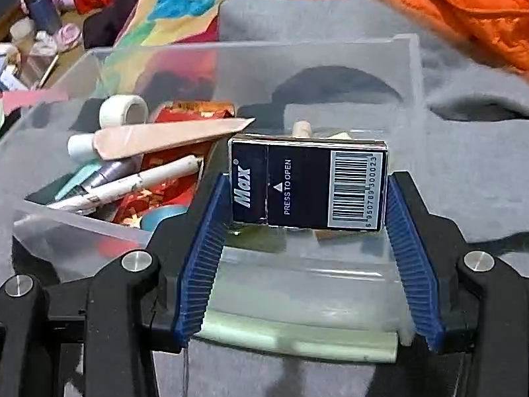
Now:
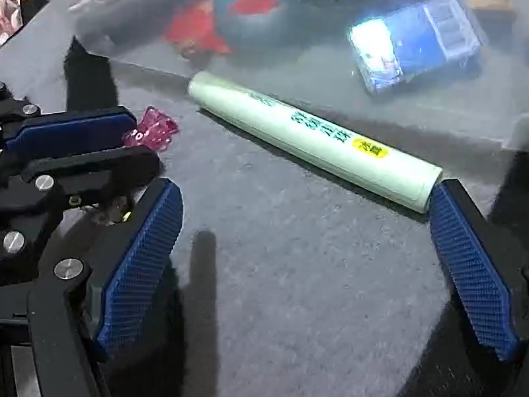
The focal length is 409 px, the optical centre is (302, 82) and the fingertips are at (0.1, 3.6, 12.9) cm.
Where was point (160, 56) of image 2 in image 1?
[98, 264]
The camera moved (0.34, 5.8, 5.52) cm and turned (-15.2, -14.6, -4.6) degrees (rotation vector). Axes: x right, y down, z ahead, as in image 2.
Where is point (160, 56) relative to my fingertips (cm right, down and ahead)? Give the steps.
Same point in image 1: (98, 264)
Lens distortion: too large to triangulate
Depth ~ 18.4 cm
Right of the camera ~ -6.7 cm
Down from the camera ~ -1.2 cm
Offset = (right, down, depth) - fingertips = (-6.7, -1.2, 18.4) - (0.1, 3.6, 12.9) = (-6.8, -4.8, 5.5) cm
Between the fingers? no
